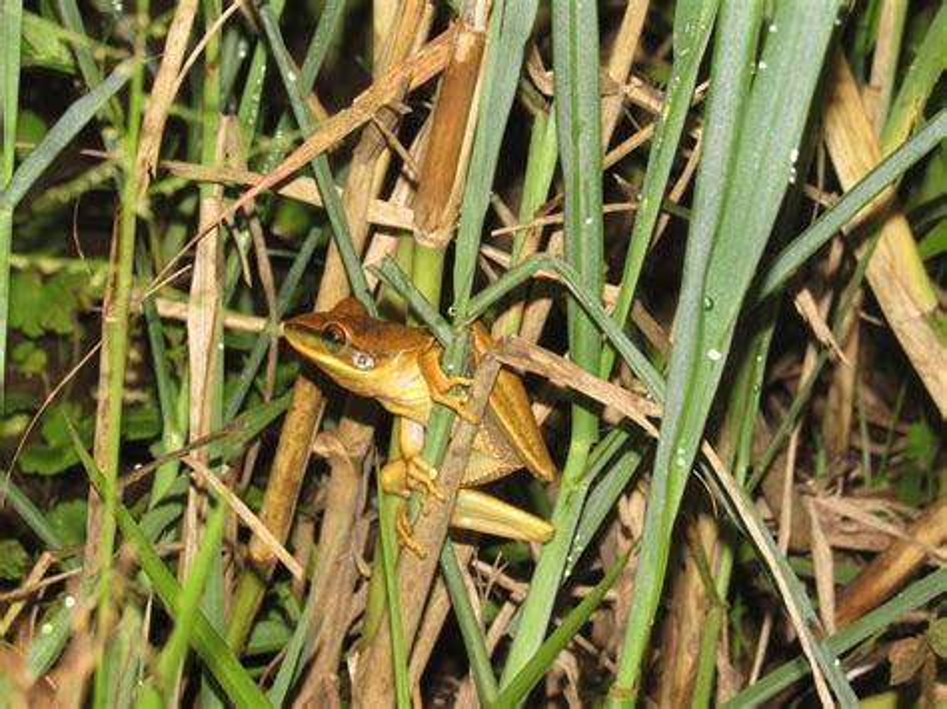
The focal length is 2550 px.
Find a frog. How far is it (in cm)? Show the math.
Pixel: (414, 400)
Edge pixels: (318, 312), (554, 530)
Size in the image = √((554 - 318)² + (530 - 312)²) = 321 px
Physical size ≈ 5.2 cm
Distance from the camera = focal length · physical size / size in the image = 2550 · 5.2 / 321 = 41.3 cm
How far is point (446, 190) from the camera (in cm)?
38.7
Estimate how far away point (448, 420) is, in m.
0.392
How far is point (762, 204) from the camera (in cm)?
33.3
